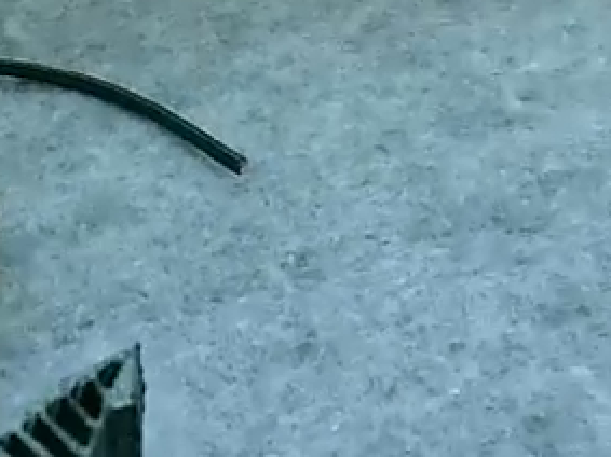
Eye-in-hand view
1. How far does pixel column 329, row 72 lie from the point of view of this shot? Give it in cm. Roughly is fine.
26 cm.
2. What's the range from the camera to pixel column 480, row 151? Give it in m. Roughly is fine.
0.24 m.
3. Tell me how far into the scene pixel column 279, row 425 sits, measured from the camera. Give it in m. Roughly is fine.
0.20 m.
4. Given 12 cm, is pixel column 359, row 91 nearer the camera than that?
No.
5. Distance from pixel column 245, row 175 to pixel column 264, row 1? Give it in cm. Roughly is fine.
6 cm.
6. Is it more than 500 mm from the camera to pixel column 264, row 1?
No.
